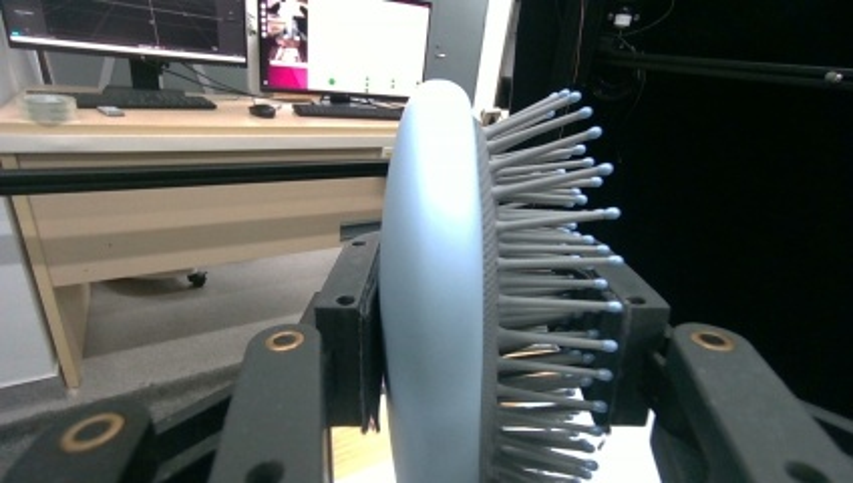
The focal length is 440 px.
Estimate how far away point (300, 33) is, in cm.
145.0
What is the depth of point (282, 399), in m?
0.061
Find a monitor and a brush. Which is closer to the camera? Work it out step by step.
Monitor: at (343, 49), depth ≈ 153.1 cm
Brush: at (489, 258), depth ≈ 7.9 cm
Compare the depths: 7.9 < 153.1
Closer to the camera: brush
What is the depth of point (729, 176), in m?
1.101
